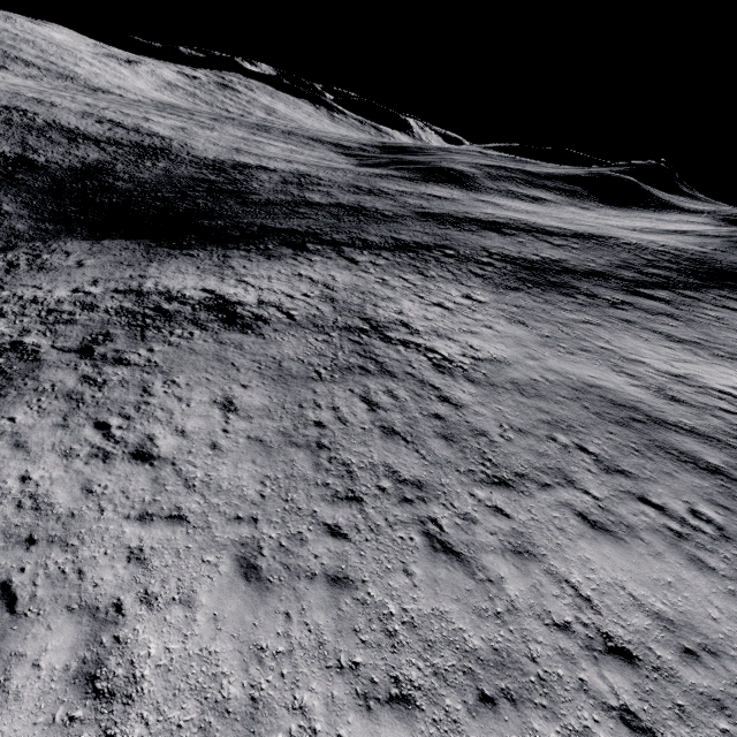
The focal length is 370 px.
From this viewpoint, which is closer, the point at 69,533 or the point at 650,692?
the point at 650,692

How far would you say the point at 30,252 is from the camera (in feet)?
106

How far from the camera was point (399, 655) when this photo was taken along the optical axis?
636 cm

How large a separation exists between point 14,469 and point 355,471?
8.82 meters

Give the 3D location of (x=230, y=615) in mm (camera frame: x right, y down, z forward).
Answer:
(-2510, 4506, 6723)

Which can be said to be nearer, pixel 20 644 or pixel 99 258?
pixel 20 644

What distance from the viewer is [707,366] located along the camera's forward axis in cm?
1894

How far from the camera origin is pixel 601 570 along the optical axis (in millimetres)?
8141

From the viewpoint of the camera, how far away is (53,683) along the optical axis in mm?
5648

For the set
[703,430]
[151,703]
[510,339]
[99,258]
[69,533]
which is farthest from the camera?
[99,258]

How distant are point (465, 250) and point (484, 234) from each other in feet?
25.1

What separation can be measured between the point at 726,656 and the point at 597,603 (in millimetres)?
2151

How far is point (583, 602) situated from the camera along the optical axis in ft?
24.5

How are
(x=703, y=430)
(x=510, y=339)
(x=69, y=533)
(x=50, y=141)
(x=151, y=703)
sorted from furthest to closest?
(x=50, y=141)
(x=510, y=339)
(x=703, y=430)
(x=69, y=533)
(x=151, y=703)

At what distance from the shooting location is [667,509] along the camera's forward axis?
9938mm

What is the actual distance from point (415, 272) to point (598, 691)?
2666cm

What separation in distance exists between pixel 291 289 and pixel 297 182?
45.6 meters

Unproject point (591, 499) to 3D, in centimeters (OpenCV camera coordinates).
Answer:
(607, 356, 1003)

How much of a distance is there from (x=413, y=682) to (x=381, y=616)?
3.65 feet

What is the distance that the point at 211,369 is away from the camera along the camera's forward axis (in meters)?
14.9

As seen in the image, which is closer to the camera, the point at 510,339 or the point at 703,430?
the point at 703,430

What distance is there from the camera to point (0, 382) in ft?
43.8

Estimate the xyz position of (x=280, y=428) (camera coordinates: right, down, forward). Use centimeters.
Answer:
(-280, 192, 1173)
